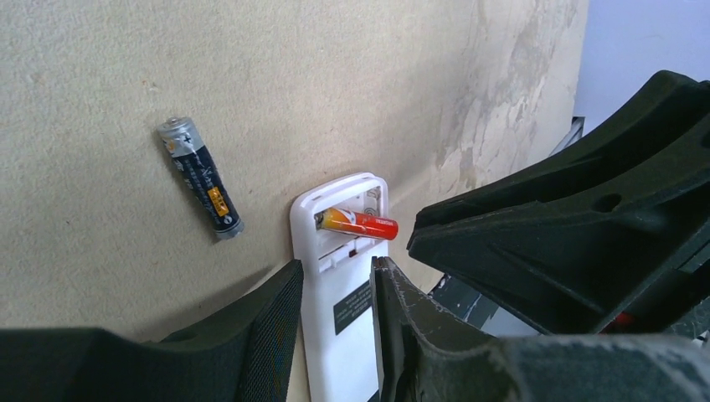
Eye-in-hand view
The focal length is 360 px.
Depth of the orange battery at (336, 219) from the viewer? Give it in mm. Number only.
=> 155
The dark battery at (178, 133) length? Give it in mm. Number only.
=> 42
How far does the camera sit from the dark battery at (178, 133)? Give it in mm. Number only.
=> 103
